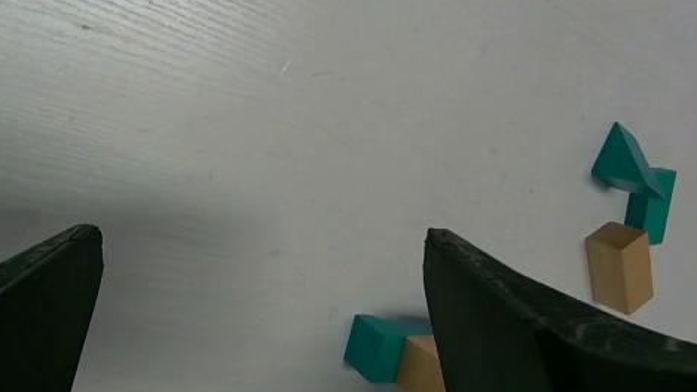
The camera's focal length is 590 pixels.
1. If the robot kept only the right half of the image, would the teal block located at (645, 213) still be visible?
yes
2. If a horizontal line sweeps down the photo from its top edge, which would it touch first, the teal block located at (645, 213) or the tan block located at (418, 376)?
the teal block
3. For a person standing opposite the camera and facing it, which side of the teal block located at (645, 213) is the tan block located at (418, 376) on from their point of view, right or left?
right
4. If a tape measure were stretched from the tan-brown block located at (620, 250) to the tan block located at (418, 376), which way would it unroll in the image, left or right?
left
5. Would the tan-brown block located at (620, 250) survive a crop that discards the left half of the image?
yes
